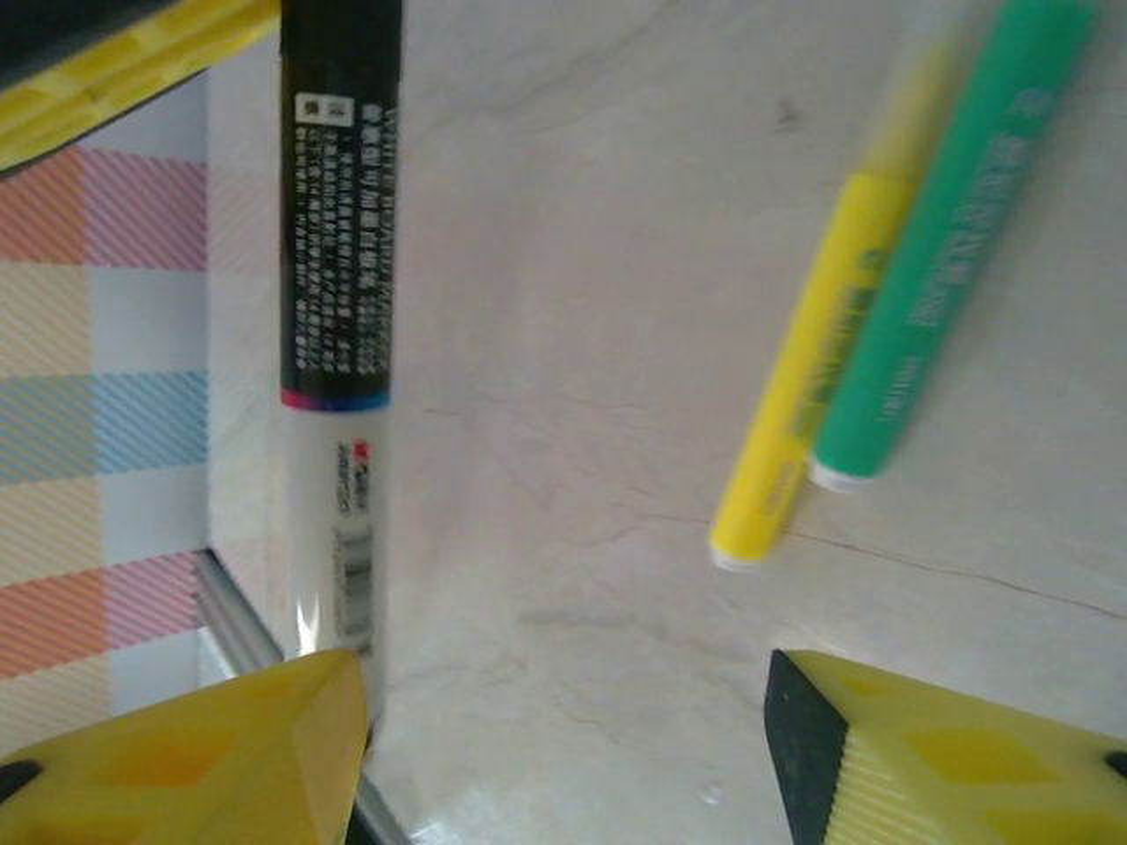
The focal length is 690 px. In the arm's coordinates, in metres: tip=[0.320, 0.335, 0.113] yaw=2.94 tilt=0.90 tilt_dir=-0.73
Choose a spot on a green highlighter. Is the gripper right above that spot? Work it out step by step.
Green highlighter: at (1031, 53)
Spot straight below the gripper: (883, 556)
Gap right in the image: about 0.030 m
Gap up in the image: about 0.097 m
Image right, in the arm's axes = (cos(yaw), sin(yaw)) = (cos(2.94), sin(2.94)) = (-0.980, 0.200)
Image up, in the arm's axes = (-sin(yaw), cos(yaw)) = (-0.200, -0.980)
Move = gap right * image right + gap up * image up = 0.030 * (-0.980, 0.200) + 0.097 * (-0.200, -0.980) = (-0.049, -0.089) m
Target = tip + move = (0.320, 0.335) + (-0.049, -0.089) = (0.271, 0.246) m
Length of the move = sqrt((-0.049)^2 + (-0.089)^2) = 0.102 m
Lined up (within 0.02 m)? 0.102 >= 0.02, so no
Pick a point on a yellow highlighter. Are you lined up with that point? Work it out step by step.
Yellow highlighter: at (874, 201)
Spot straight below the gripper: (883, 556)
Gap right in the image: about 0.004 m
Gap up in the image: about 0.077 m
Image right, in the arm's axes = (cos(yaw), sin(yaw)) = (cos(2.94), sin(2.94)) = (-0.980, 0.200)
Image up, in the arm's axes = (-sin(yaw), cos(yaw)) = (-0.200, -0.980)
Move = gap right * image right + gap up * image up = 0.004 * (-0.980, 0.200) + 0.077 * (-0.200, -0.980) = (-0.019, -0.075) m
Target = tip + move = (0.320, 0.335) + (-0.019, -0.075) = (0.301, 0.260) m
Length of the move = sqrt((-0.019)^2 + (-0.075)^2) = 0.077 m
Lined up (within 0.02 m)? 0.077 >= 0.02, so no
